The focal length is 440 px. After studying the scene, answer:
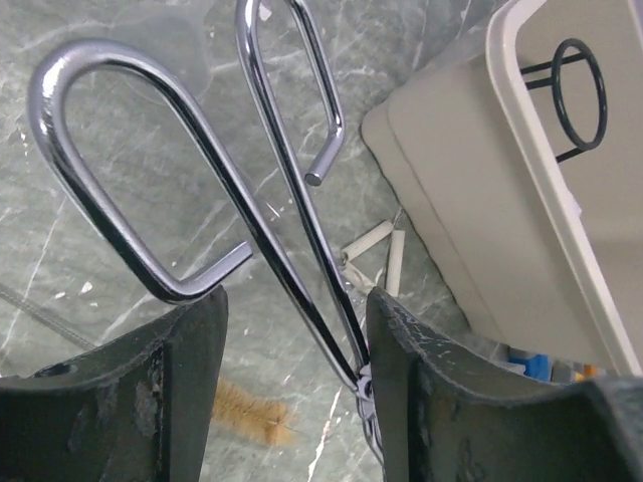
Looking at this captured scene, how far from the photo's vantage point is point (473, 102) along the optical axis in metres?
0.253

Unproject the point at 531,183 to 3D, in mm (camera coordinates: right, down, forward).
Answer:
(121, -33, 252)

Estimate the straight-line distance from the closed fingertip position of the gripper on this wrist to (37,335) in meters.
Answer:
0.154

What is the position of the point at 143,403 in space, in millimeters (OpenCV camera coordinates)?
(-31, 29, 75)

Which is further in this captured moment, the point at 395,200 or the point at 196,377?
the point at 395,200

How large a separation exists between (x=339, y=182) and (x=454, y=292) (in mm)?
155

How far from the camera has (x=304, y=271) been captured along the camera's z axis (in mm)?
316

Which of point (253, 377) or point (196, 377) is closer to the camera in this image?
point (196, 377)

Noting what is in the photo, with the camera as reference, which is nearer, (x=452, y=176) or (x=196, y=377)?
(x=196, y=377)

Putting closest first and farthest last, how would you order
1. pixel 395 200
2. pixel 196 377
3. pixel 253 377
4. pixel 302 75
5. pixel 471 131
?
pixel 196 377 → pixel 471 131 → pixel 253 377 → pixel 302 75 → pixel 395 200

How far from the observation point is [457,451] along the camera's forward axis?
0.195 feet

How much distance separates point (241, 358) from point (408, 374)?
216 millimetres

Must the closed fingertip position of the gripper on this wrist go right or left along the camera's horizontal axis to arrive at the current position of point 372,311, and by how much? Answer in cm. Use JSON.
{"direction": "right", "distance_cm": 2.4}

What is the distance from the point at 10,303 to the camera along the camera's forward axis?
209 mm

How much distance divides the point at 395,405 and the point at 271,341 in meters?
0.209

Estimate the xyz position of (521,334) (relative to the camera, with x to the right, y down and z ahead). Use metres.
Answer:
(0.165, 0.077, 0.358)

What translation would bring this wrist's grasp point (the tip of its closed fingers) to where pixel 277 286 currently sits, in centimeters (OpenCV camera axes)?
(-2.2, 1.3, 15.2)

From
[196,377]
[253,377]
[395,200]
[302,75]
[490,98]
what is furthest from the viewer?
[395,200]

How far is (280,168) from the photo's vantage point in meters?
0.309

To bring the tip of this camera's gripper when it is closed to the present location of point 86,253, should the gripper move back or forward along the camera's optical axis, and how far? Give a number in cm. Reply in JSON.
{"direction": "forward", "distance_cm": 8.2}

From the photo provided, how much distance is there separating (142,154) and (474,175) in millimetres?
208

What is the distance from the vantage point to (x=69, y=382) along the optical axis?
0.067m

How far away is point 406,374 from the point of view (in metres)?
0.085

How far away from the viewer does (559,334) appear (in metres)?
0.323

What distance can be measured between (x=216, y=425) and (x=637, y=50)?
0.423 meters

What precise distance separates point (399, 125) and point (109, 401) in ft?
0.932

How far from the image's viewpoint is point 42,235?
21.9cm
